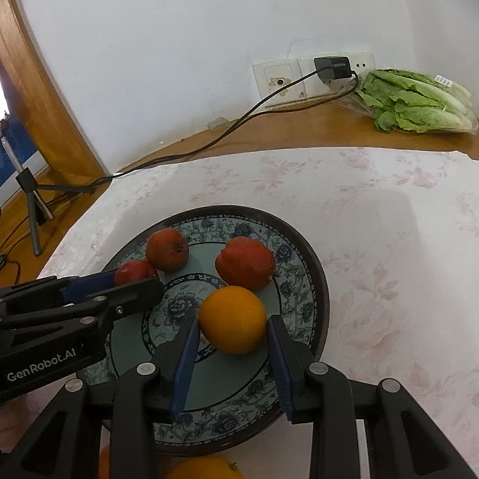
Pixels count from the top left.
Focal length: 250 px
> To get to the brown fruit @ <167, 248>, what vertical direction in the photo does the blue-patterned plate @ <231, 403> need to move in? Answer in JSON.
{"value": "up"}
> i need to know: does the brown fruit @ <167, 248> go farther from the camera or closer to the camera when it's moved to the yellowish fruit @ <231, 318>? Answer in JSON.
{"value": "closer"}
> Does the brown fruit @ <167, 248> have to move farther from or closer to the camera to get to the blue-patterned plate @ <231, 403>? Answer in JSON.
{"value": "closer"}
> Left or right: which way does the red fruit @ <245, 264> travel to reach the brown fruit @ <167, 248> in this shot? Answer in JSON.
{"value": "left"}
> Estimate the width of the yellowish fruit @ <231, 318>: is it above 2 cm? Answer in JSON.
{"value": true}
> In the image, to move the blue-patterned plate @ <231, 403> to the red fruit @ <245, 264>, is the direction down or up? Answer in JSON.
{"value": "up"}
